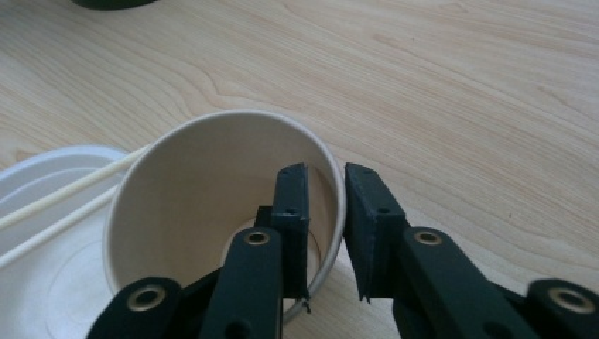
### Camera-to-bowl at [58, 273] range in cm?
Approximately 18.3 centimeters.

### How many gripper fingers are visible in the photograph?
There are two gripper fingers visible.

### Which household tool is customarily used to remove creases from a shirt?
A clothes iron

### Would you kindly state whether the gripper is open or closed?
Slightly open

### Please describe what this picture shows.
A black two-fingered gripper is positioned at the rim of a pale cup-like container, beside a white plate-like object and two thin pale sticks on a light wood-grain surface.

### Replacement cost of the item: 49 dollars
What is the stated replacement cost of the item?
The stated replacement cost is 49 dollars.

